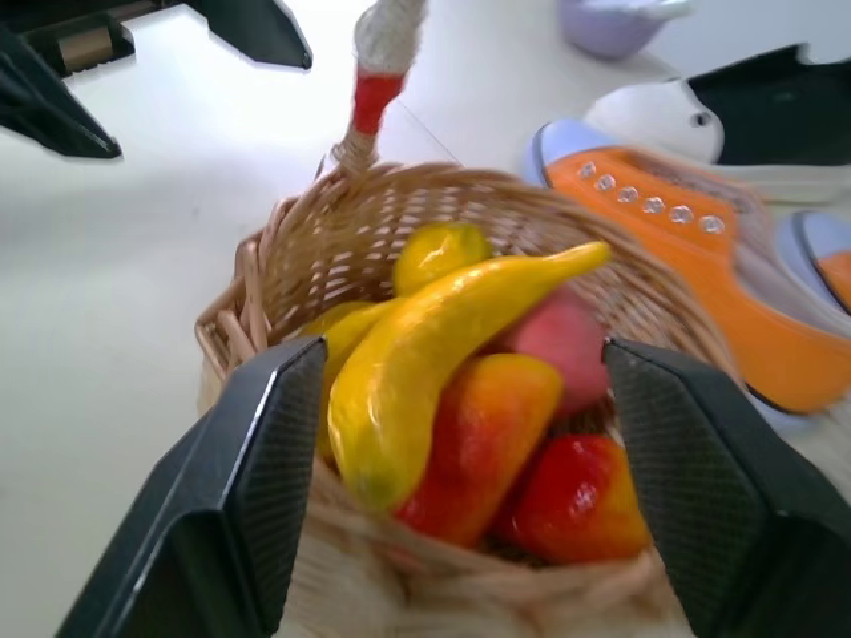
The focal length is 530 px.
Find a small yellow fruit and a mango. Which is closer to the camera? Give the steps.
Small yellow fruit: at (439, 250), depth ≈ 24.2 cm
Mango: at (482, 432), depth ≈ 19.3 cm
Comparison: 19.3 < 24.2
Closer to the camera: mango
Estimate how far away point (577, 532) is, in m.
0.187
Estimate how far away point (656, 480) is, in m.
0.082
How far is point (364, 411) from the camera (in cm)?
14.9
